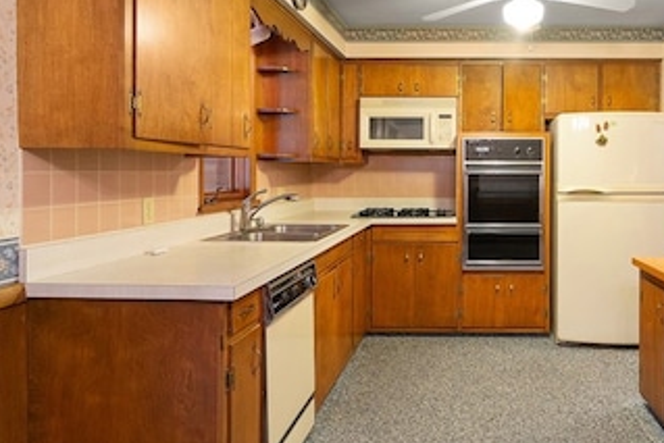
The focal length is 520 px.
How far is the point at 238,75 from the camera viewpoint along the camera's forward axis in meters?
2.60

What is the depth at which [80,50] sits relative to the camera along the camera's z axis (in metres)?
1.84

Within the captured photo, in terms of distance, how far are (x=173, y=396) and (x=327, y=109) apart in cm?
269

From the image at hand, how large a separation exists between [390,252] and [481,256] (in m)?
0.73

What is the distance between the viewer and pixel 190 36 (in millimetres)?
2179

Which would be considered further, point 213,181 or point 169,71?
point 213,181

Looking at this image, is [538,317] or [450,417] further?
[538,317]

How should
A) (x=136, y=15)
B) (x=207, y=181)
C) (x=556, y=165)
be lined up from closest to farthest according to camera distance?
(x=136, y=15) < (x=207, y=181) < (x=556, y=165)

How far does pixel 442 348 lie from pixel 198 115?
246cm

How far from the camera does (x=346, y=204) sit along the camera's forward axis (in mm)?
4889

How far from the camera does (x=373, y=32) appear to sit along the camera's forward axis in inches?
173

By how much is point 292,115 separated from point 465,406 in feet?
7.27

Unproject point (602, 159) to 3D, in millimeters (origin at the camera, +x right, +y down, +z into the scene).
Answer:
(1993, -458, 3481)

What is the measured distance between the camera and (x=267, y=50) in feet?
12.3

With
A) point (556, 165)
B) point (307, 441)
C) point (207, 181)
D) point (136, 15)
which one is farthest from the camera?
point (556, 165)

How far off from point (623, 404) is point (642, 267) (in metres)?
0.78

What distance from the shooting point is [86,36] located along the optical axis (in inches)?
72.1

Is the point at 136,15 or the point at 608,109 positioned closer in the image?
the point at 136,15

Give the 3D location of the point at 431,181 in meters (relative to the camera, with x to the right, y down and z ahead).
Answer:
(0.95, -0.37, 4.74)

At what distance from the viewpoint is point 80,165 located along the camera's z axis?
215 centimetres

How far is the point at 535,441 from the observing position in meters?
2.36

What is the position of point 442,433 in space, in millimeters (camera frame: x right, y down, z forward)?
(558, 1020, 2549)

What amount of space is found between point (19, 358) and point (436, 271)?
9.23ft
